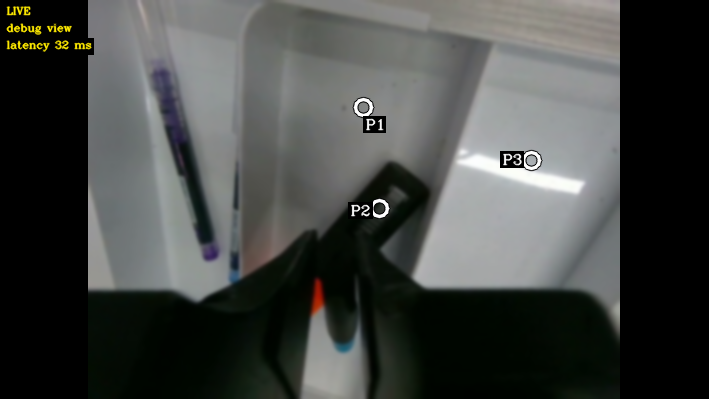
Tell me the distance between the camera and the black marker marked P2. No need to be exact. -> 6 in.
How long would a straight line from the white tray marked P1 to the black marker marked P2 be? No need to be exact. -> 2 in.
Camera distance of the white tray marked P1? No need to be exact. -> 6 in.
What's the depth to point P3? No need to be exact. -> 6 in.
